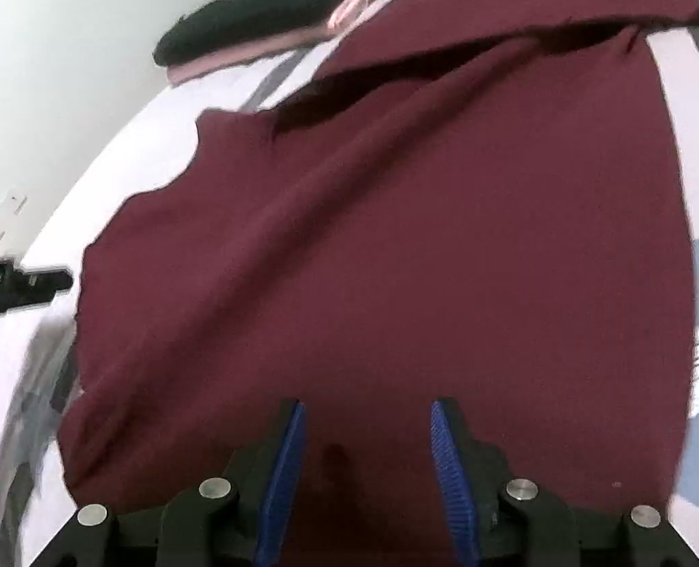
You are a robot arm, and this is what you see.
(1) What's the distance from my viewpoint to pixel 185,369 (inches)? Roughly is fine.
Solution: 7in
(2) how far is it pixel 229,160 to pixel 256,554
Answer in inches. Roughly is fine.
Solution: 11in
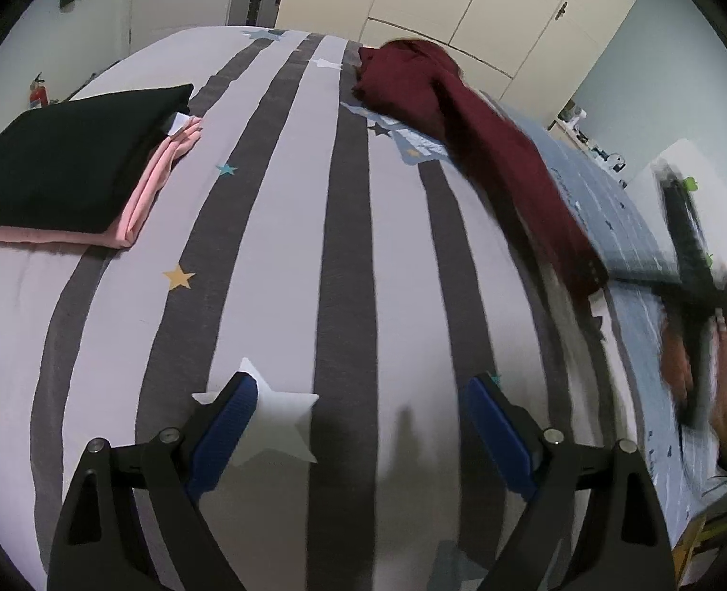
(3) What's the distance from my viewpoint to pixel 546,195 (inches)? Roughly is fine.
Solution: 10in
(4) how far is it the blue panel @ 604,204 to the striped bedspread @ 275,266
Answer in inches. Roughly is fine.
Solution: 35in
